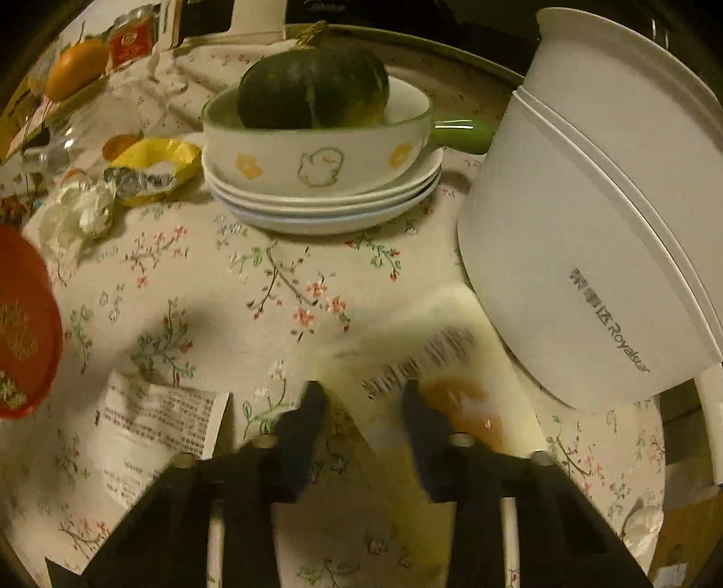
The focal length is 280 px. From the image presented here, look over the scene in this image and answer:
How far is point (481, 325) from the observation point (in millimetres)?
156

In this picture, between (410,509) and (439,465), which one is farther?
(410,509)

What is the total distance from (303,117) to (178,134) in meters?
0.293

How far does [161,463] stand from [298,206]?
0.147 m

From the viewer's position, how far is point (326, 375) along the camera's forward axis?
130 millimetres

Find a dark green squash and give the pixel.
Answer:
[312, 86]

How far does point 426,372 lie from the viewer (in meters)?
0.138

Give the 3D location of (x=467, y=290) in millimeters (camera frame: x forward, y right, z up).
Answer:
(165, 65, 17)

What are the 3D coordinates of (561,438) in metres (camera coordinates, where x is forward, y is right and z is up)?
(0.130, 0.124, -0.075)

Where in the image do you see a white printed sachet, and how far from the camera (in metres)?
(153,420), 0.103 metres

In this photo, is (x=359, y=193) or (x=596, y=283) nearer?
(x=596, y=283)

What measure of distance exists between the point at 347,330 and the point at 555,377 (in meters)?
0.115

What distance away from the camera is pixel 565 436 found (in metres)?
0.131

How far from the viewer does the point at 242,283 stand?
147mm

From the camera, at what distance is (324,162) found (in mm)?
116

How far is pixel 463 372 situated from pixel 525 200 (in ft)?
0.304

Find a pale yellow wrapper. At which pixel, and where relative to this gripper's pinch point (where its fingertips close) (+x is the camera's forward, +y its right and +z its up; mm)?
(433, 362), offset (12, 36, 14)

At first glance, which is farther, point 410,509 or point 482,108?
point 482,108

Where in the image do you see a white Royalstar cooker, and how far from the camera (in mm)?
[587, 225], 73 mm

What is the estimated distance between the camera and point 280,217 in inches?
5.37

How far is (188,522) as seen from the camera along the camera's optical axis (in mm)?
46
